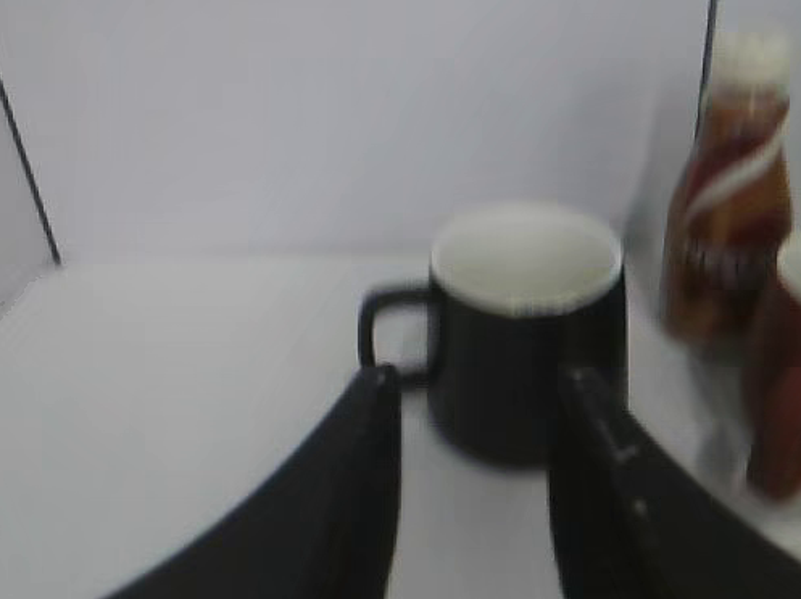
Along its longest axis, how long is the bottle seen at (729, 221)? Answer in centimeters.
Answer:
15.4 cm
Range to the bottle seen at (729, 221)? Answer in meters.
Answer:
0.362 m
